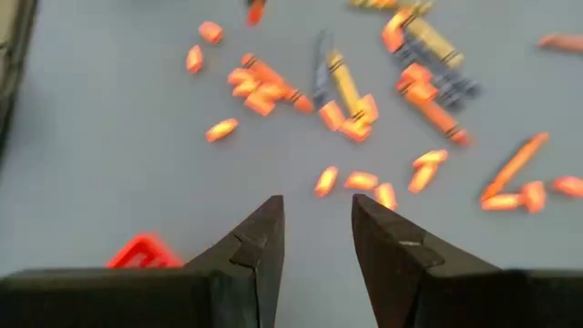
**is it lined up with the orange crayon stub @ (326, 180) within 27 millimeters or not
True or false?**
false

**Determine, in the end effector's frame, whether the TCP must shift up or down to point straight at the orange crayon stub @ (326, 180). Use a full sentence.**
To aim directly at the orange crayon stub @ (326, 180), the end effector must shift, in its own frame, down.

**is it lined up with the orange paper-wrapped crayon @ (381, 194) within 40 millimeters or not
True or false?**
false

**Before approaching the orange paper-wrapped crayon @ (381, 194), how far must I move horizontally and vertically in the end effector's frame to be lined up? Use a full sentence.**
In the gripper's frame, pointing the fingers straight at the orange paper-wrapped crayon @ (381, 194) calls for a shift of 2.7 inches right and 2.5 inches down.

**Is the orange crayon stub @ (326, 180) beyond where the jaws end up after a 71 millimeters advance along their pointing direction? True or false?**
true

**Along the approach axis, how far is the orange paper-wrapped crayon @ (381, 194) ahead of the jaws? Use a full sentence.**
Projected onto the approach axis, the distance from the fingertips to the orange paper-wrapped crayon @ (381, 194) comes to 5.5 inches.

